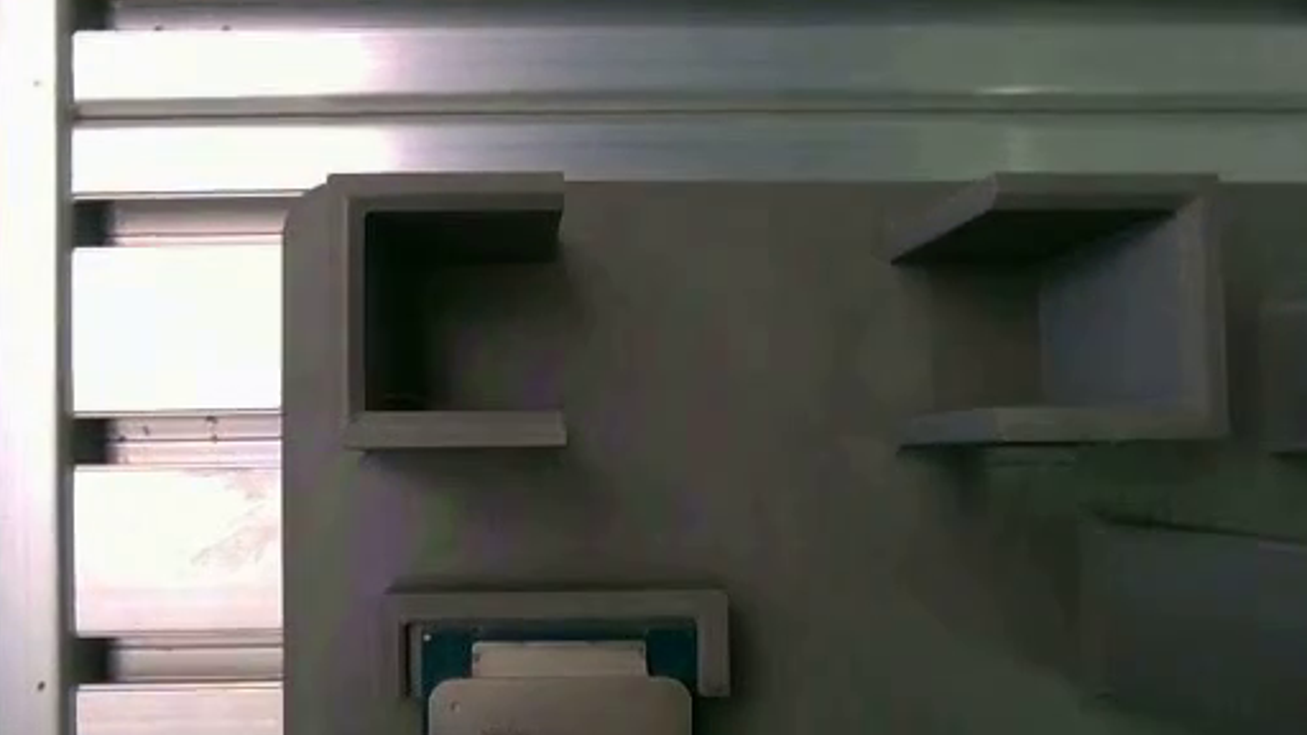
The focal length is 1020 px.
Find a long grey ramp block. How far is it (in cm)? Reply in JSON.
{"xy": [1206, 629], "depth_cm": 15.1}
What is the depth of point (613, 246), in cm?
18.1
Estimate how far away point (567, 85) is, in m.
0.189
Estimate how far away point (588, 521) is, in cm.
18.0
